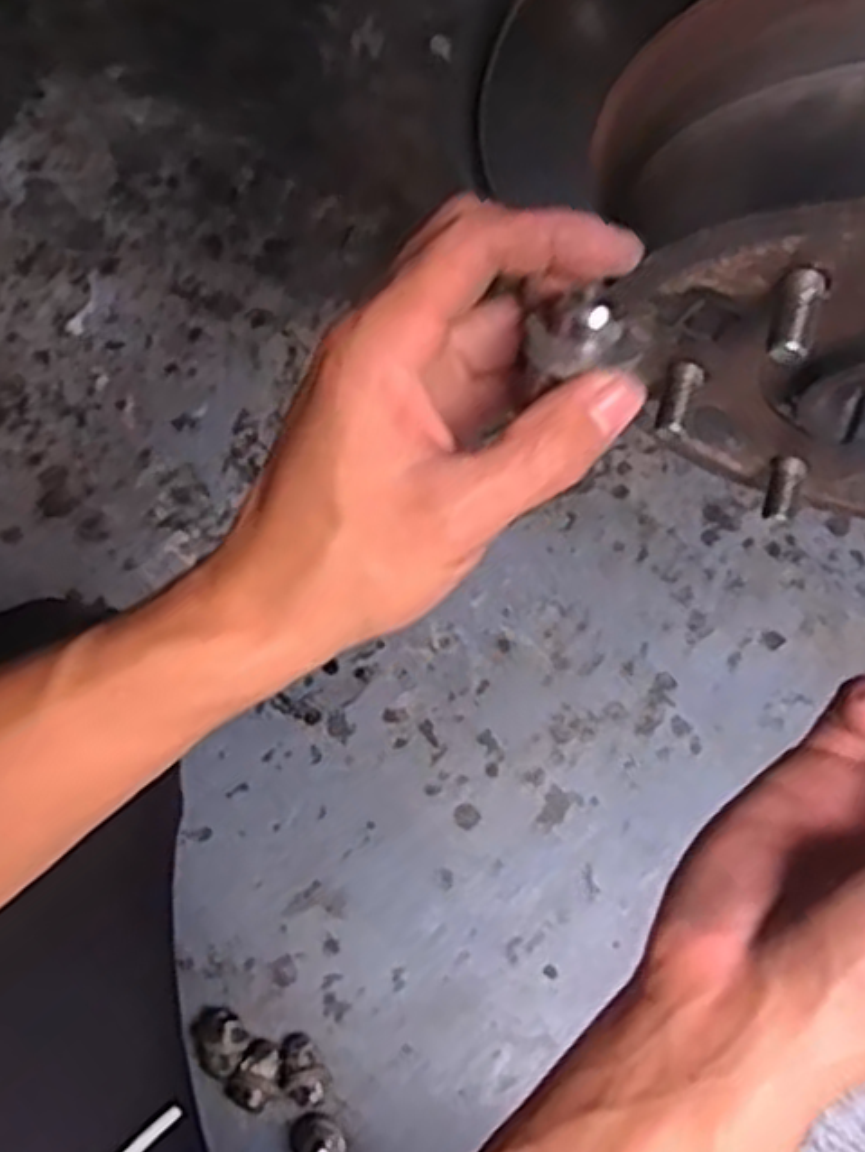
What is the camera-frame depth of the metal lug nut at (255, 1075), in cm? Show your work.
Opposite edges: (277, 1044), (239, 1107)
True size parallel to the image plane ≈ 4.3 cm
Apparent size = √((277 − 239)² + (1107 − 1044)²) = 74 px
Focal length ≈ 1190 px
Depth = focal length × true size ÷ apparent size = 1190 × 4.3 ÷ 74 = 69.1 cm
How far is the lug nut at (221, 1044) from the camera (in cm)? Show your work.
Opposite edges: (234, 1012), (201, 1068)
True size parallel to the image plane ≈ 3.8 cm
Apparent size = √((234 − 201)² + (1068 − 1012)²) = 65 px
Depth = focal length × true size ÷ apparent size = 1190 × 3.8 ÷ 65 = 69.6 cm
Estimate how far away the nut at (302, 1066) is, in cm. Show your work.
Opposite edges: (285, 1036), (316, 1108)
True size parallel to the image plane ≈ 4.6 cm
Apparent size = √((316 − 285)² + (1108 − 1036)²) = 78 px
Depth = focal length × true size ÷ apparent size = 1190 × 4.6 ÷ 78 = 70.2 cm
